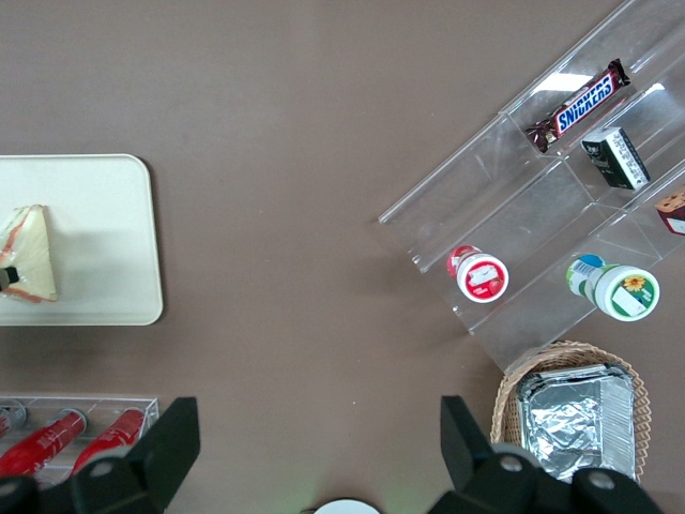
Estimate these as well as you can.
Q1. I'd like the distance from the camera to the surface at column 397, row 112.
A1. It's roughly 582 mm from the lens.

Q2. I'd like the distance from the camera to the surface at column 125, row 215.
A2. It's roughly 622 mm from the lens.

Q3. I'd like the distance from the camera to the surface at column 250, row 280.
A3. It's roughly 638 mm from the lens.

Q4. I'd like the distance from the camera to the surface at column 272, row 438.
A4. It's roughly 695 mm from the lens.

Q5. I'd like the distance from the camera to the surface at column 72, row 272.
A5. It's roughly 645 mm from the lens.

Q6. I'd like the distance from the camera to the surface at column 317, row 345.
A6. It's roughly 656 mm from the lens.

